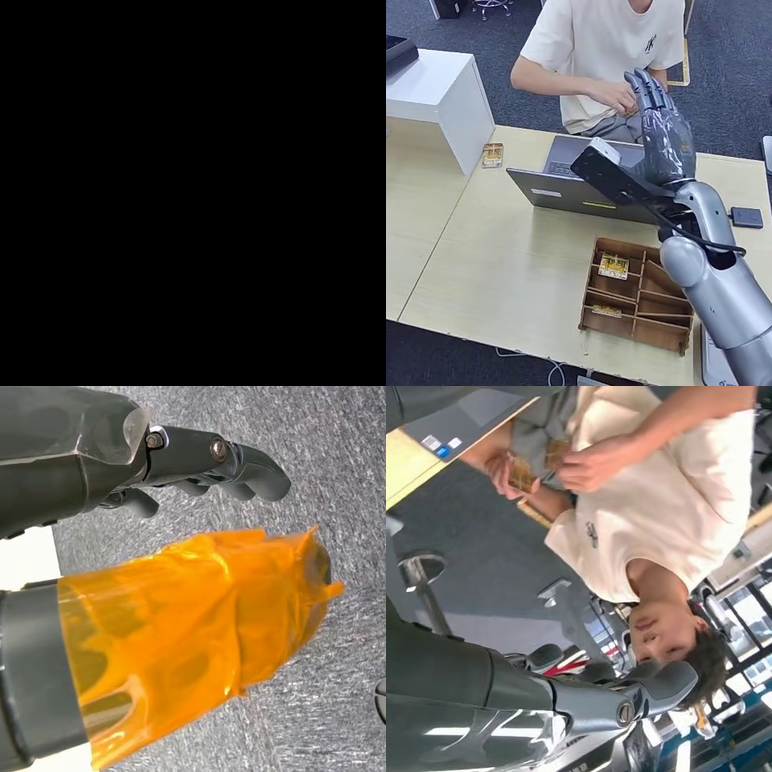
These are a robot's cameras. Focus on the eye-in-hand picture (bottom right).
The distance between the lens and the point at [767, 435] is 258.3 cm.
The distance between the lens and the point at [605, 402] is 81.8 cm.
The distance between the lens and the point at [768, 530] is 274.8 cm.
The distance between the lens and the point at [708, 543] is 74.8 cm.
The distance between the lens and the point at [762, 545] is 276.8 cm.
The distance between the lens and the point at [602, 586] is 92.6 cm.
